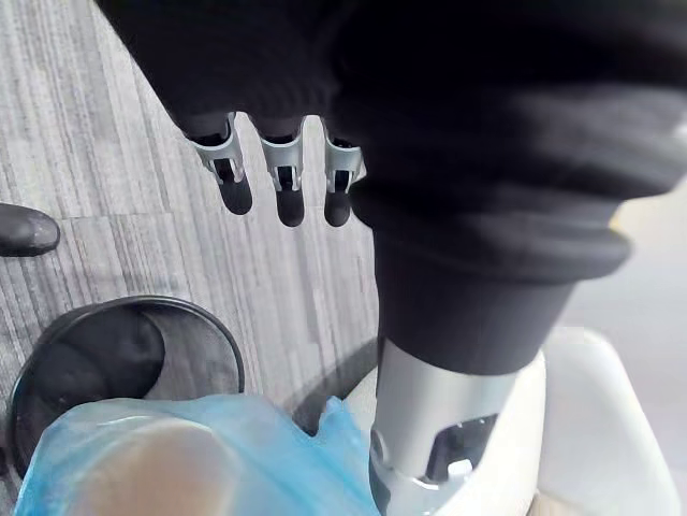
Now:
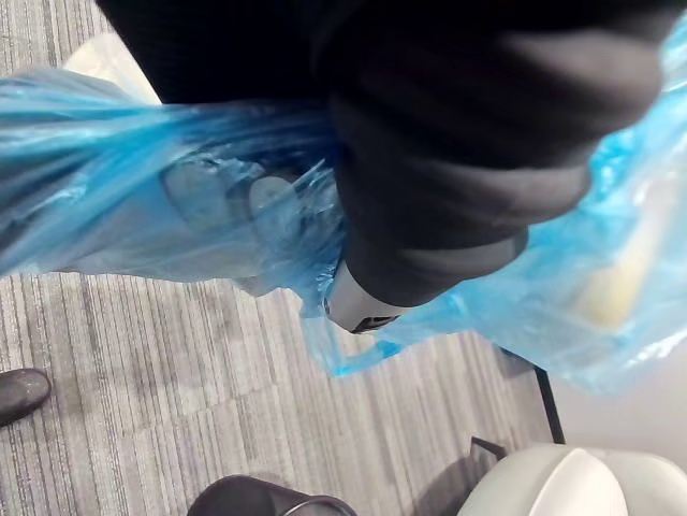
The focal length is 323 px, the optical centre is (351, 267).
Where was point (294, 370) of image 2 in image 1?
[192, 197]
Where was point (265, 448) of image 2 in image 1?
[146, 278]
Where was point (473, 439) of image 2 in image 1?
hidden
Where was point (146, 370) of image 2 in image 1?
out of view
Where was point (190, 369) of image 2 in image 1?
[21, 155]
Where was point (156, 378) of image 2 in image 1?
out of view
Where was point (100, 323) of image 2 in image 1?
out of view
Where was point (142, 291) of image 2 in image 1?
out of view
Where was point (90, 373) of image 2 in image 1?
out of view
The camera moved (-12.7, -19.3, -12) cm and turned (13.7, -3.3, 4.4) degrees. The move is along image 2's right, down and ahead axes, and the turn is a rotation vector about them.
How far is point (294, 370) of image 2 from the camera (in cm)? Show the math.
In image 1: (192, 197)
Lens distortion: small
With the camera's turn undone = (192, 197) rotated by (-13.7, 3.3, -4.4) degrees = (215, 287)
Parallax in y = 287 - 370 = -83 px
Pixels from centre = 287 - 267 = 20 px
Depth = (focal length · move down - pixels from centre · move ahead) / parallax = (323 · (-19.3) - 20 · (-12)) / (-83) = (-6233.9 - (-240)) / (-83) = -5993.9 / (-83) = 72.2 cm
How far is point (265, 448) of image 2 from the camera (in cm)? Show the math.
In image 1: (146, 278)
Lens distortion: small
With the camera's turn undone = (146, 278) rotated by (-13.7, 3.3, -4.4) degrees = (168, 371)
Parallax in x = 168 - 265 = -97 px
Pixels from centre = 168 - 351 = -183 px
Depth = (focal length · move right - pixels from centre · move ahead) / parallax = (323 · (-12.7) - (-183) · (-12)) / (-97) = (-4102.1 - 2196) / (-97) = -6298.1 / (-97) = 64.9 cm
